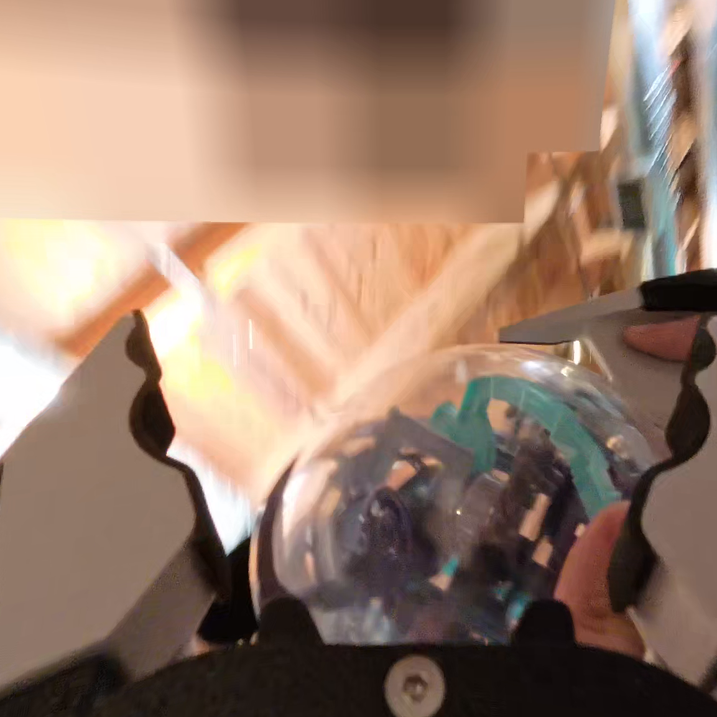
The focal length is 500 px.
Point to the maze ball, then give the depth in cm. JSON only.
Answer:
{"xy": [442, 490], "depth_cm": 15.7}

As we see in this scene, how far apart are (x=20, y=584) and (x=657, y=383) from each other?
7.99 inches

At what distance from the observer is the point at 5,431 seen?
1.589 metres

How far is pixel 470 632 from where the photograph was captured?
139 millimetres

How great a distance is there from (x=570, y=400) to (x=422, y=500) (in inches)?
2.43

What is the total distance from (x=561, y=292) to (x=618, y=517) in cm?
495.3

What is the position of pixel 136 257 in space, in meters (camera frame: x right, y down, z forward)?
(-0.970, -0.460, 2.403)

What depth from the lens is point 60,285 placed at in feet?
7.404

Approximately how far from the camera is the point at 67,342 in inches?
90.93

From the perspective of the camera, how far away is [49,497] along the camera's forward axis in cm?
8.1

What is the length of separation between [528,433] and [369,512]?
0.058 m

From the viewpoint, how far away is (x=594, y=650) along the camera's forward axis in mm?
51

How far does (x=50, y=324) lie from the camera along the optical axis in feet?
7.482

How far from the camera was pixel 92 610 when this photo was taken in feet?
0.216

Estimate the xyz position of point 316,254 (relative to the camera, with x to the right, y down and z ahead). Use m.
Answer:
(-0.211, -0.608, 2.955)
